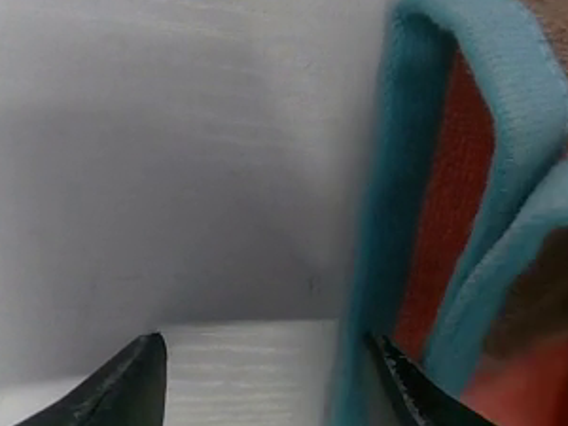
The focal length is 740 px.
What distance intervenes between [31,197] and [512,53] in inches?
3.25

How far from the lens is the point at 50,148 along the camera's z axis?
124mm

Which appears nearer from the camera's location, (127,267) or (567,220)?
(567,220)

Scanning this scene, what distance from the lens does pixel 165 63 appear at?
0.122 m

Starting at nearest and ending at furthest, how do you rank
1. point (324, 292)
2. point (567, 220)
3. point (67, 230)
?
point (567, 220)
point (67, 230)
point (324, 292)

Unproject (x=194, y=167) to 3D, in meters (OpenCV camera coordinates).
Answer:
(-0.016, -0.008, 0.133)

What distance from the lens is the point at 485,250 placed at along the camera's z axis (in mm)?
120

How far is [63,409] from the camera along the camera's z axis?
10.3 centimetres

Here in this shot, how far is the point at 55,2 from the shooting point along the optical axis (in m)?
0.113

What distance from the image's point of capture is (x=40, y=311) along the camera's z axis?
0.458 feet

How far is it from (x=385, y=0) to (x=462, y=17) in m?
0.017

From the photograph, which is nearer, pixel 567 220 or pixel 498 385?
pixel 567 220

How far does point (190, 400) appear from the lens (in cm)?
16.1

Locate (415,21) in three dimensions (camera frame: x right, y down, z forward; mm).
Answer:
(22, -32, 125)

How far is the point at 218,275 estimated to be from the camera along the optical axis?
5.76 inches

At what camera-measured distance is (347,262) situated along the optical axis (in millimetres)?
153

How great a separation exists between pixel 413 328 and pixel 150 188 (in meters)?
0.061

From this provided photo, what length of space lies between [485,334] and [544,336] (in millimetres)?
15

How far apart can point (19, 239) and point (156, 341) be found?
3.1 cm

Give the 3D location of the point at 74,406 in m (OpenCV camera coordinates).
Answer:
(-0.029, 0.027, 0.104)

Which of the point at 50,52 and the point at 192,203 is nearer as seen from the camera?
the point at 50,52

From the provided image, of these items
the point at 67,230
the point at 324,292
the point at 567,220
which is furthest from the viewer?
the point at 324,292

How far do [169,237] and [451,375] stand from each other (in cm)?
5.8
